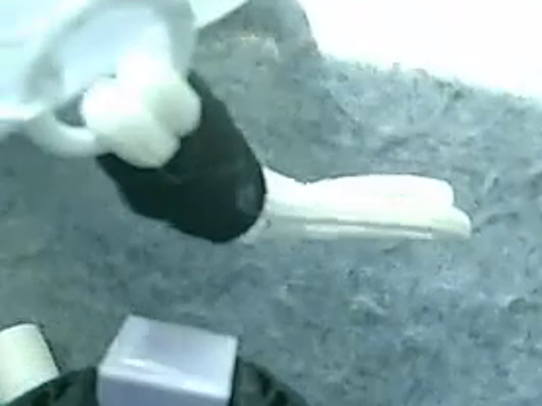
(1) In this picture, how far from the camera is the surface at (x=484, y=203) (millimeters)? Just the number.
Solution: 251
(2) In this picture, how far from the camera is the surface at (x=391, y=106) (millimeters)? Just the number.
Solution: 264
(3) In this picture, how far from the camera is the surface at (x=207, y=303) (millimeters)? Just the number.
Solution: 268
